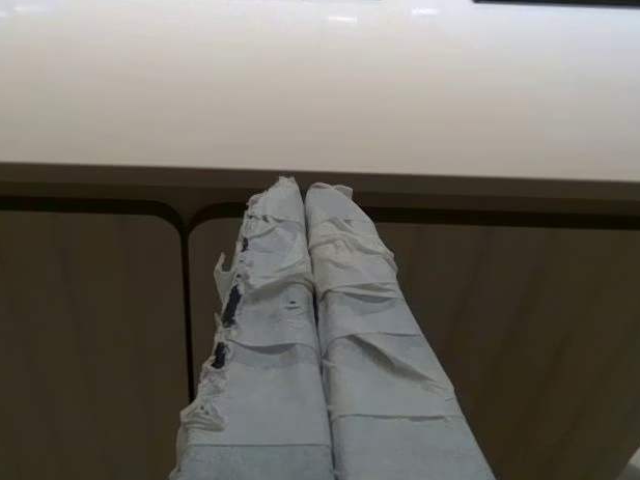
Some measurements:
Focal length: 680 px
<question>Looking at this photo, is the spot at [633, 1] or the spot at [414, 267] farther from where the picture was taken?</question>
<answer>That's the spot at [633, 1].</answer>
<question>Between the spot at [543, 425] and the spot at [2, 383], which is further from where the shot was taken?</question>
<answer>The spot at [543, 425] is farther.</answer>
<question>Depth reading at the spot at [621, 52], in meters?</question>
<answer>Its depth is about 0.574 metres.</answer>
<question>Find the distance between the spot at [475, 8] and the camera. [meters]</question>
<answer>Depth: 0.618 metres.</answer>
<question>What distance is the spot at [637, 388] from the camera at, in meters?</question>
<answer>Somewhere near 0.574 metres.</answer>
